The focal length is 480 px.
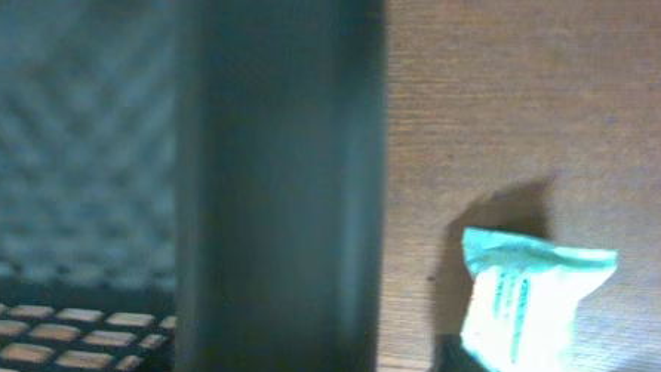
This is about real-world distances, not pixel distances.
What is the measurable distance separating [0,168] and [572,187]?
380mm

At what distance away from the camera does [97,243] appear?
320 millimetres

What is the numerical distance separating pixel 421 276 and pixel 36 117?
28.0 cm

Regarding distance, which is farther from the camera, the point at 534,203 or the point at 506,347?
the point at 534,203

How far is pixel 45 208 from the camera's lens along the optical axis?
32.4 centimetres

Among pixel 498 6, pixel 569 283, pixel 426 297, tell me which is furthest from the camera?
pixel 426 297

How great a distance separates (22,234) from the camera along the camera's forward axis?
0.328m

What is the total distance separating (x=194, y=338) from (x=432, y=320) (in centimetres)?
28.4

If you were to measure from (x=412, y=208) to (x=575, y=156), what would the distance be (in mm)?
103

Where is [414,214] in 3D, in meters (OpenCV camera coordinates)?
(0.054, 0.018, 0.316)

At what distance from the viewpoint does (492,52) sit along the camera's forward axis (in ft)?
0.982

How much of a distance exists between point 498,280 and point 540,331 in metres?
0.034

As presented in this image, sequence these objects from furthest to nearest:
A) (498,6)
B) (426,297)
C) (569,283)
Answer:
(426,297) > (498,6) > (569,283)

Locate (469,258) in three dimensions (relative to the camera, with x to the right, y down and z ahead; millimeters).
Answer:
(86, 45, 304)

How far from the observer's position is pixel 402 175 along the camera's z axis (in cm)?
31.5

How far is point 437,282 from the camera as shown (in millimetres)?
317

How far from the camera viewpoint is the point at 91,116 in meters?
0.311

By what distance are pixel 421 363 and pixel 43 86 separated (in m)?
0.314

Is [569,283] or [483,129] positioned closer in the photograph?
[569,283]

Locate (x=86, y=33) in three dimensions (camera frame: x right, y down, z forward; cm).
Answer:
(-16.0, -10.0, 30.7)

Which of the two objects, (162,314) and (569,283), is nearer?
(569,283)

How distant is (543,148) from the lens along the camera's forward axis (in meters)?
0.300

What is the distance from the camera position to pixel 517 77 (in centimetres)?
29.8
